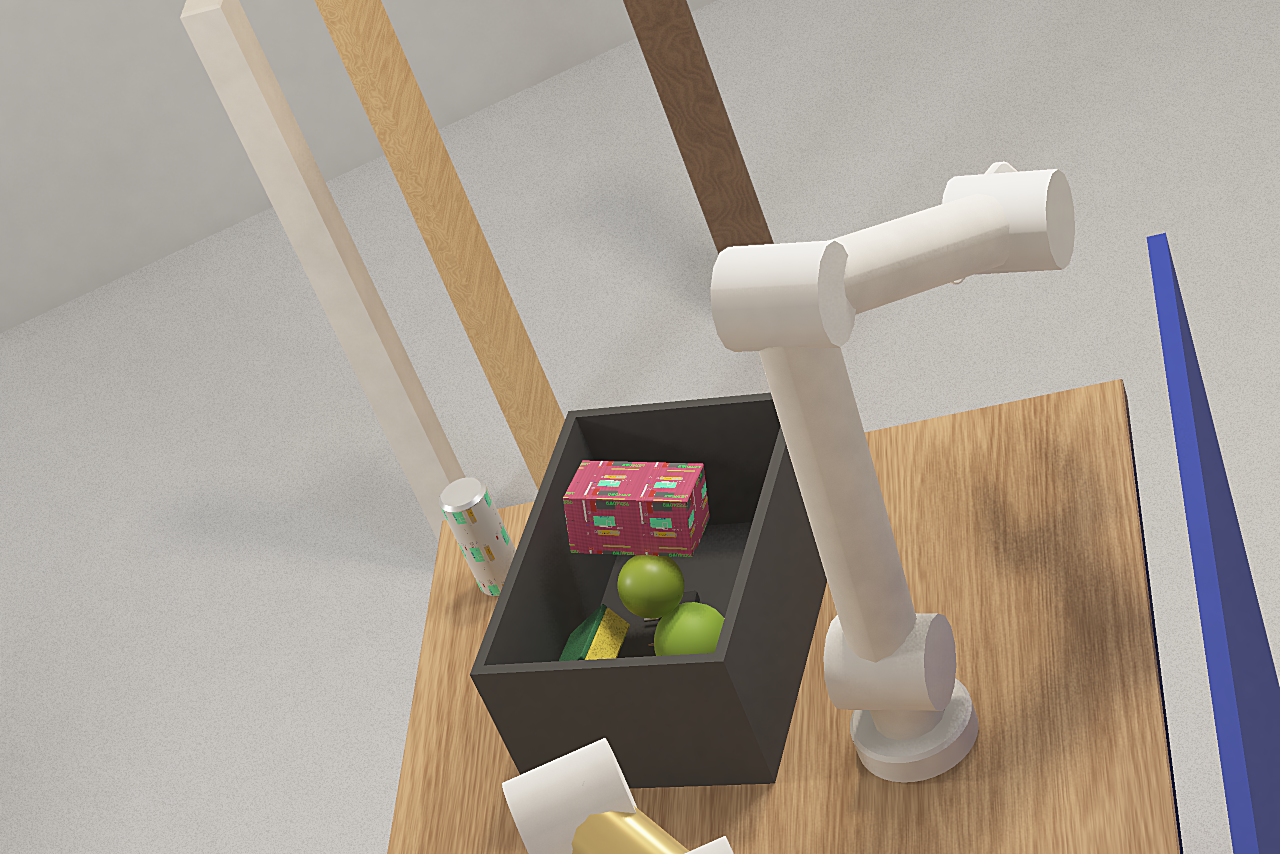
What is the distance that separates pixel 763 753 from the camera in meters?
2.641

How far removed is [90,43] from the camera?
523.3 centimetres

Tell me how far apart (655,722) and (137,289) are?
3036 millimetres

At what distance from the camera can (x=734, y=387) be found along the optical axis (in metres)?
4.612

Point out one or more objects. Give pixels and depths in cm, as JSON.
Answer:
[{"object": "box", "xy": [636, 508], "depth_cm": 273.4}]

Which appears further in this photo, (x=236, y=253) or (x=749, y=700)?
(x=236, y=253)

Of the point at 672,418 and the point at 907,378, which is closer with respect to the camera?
the point at 672,418

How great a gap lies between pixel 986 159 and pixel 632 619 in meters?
2.174

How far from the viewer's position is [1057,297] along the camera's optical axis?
178.01 inches

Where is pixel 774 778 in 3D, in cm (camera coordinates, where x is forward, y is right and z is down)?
(266.3, 12.9, 33.7)

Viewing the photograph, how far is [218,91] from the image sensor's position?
3.897 metres

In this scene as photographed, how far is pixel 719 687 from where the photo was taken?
8.491 ft

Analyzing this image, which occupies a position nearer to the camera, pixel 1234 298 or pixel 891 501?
pixel 891 501

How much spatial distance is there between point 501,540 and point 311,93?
8.618 ft

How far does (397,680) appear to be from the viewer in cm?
432.0

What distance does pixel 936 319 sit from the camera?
4.578m

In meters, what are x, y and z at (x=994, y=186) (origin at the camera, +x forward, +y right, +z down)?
(2.501, 0.319, -0.216)
